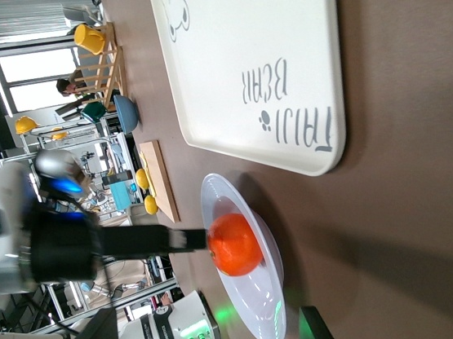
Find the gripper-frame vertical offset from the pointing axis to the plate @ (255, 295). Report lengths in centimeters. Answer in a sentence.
In the gripper's frame, the vertical correction needed to align with the plate @ (255, 295) is 10.0 centimeters down.
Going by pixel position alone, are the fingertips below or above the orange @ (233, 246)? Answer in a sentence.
In the image, the fingertips are below the orange @ (233, 246).
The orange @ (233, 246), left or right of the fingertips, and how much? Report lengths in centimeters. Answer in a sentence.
Compared with the fingertips, the orange @ (233, 246) sits off to the side by 1.7 centimeters right.
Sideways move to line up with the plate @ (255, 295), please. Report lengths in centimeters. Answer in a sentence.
The horizontal offset in the image from the tool tip to the plate @ (255, 295) is 4.8 centimeters right.
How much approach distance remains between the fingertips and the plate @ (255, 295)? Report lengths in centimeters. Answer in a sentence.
Only counting the approach direction, the plate @ (255, 295) is forward of the fingertip plane by 24.3 centimeters.
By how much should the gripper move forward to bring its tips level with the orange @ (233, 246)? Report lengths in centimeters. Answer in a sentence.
The orange @ (233, 246) lies ahead of the gripper tips, along the gripper axis, by 18.9 centimeters.
